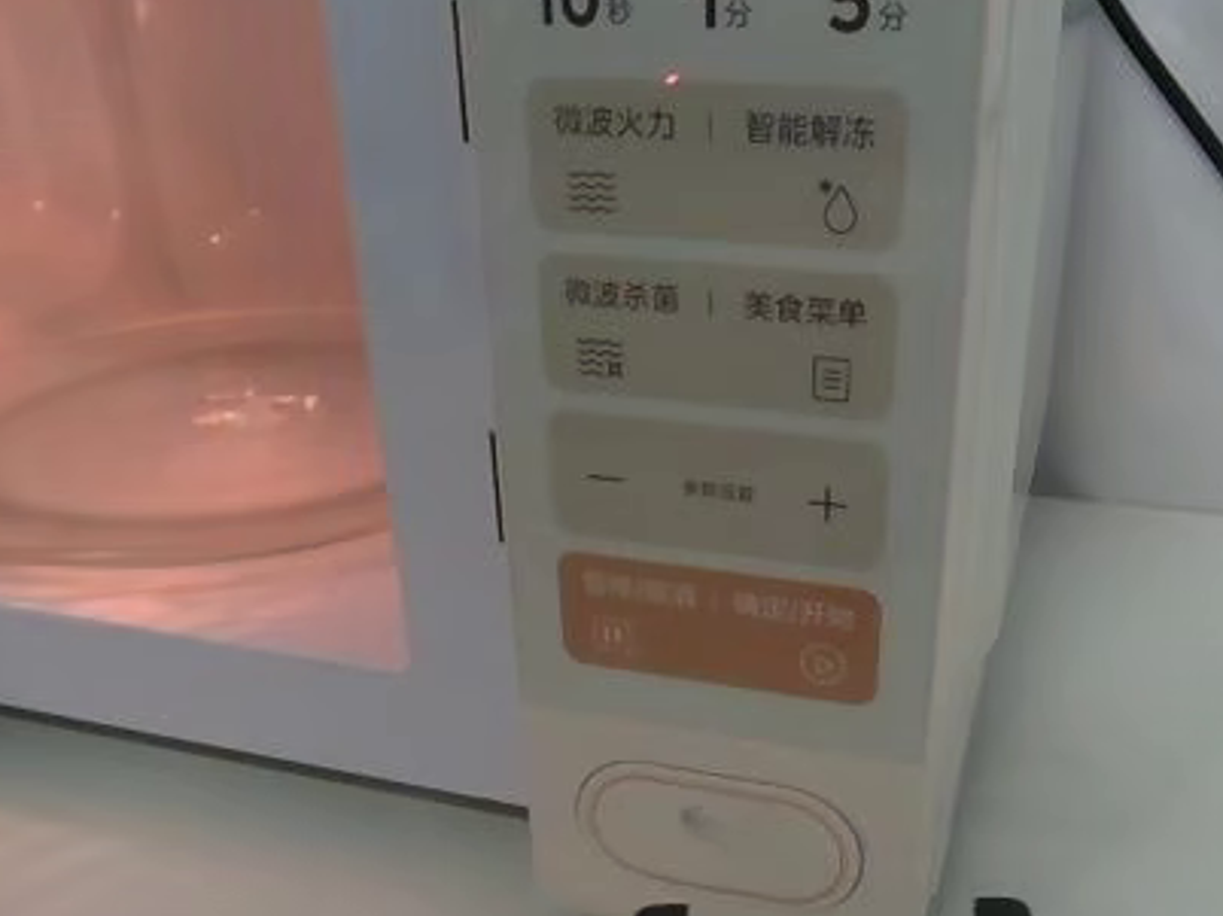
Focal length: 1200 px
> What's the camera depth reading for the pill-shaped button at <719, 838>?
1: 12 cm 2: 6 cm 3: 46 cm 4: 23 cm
4
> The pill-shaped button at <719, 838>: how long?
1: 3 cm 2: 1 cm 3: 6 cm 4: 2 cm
3
